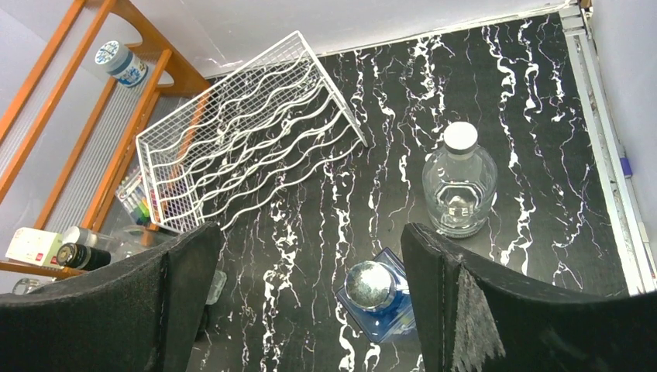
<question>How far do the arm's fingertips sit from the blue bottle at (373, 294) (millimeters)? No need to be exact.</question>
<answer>~107 millimeters</answer>
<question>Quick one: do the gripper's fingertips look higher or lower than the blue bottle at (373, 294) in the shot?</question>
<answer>higher</answer>
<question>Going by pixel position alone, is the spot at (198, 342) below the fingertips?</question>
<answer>yes</answer>
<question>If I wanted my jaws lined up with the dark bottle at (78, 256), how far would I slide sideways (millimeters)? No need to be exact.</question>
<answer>290 millimeters left</answer>
